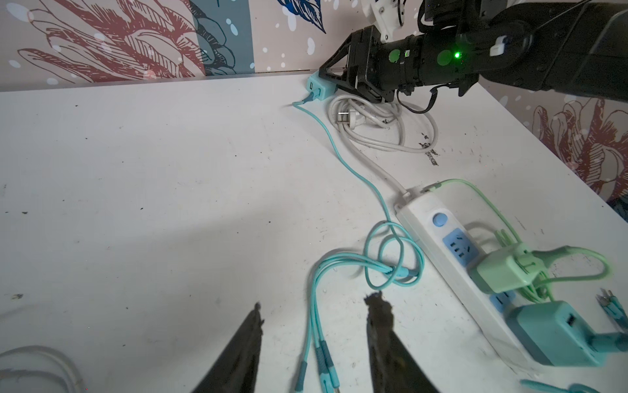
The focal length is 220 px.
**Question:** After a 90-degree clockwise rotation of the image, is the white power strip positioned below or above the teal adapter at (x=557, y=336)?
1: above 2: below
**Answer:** 1: above

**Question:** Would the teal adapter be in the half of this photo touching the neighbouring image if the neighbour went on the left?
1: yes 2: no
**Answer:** 2: no

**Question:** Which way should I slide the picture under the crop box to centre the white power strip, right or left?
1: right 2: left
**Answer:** 2: left

